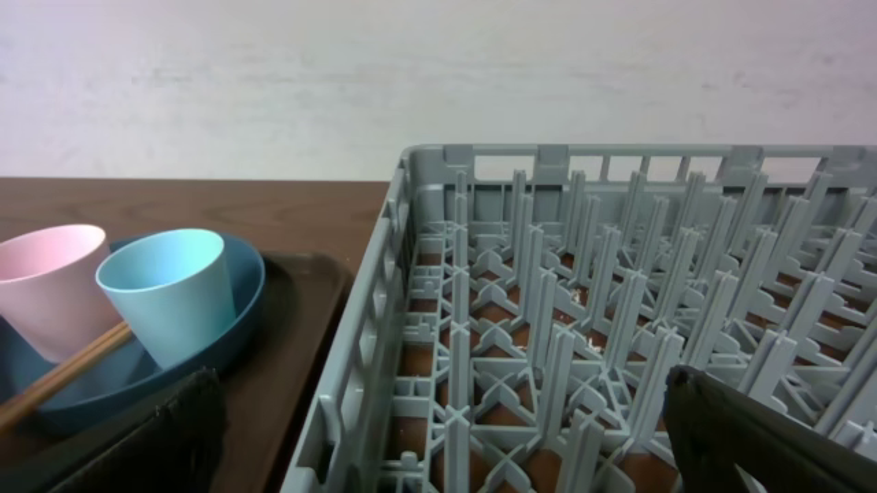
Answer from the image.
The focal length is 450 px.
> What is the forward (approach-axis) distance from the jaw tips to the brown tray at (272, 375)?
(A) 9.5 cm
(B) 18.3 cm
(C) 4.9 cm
B
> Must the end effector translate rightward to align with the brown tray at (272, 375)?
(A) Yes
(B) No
B
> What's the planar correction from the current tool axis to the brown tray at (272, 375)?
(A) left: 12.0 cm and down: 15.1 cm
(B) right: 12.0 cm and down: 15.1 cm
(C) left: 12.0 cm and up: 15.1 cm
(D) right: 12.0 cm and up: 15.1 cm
A
